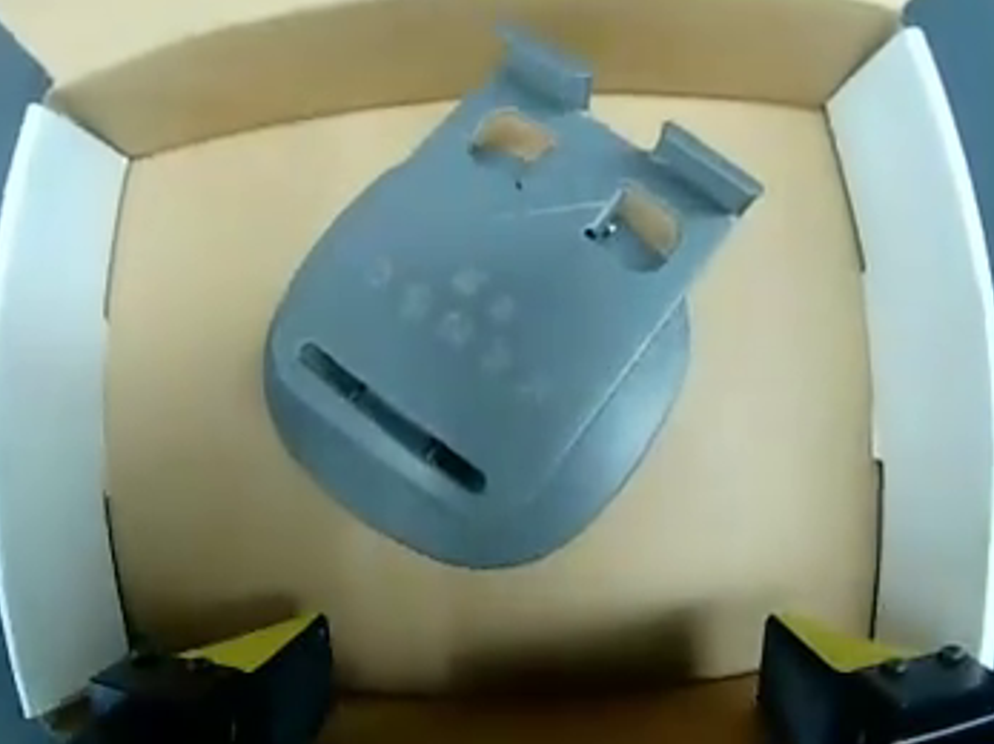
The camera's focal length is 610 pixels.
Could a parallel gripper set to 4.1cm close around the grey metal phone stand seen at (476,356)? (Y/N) N
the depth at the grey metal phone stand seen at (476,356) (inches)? About 4.4in
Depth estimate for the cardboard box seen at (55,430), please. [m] About 0.108m
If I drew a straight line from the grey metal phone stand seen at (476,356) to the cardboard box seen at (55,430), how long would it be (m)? About 0.104m
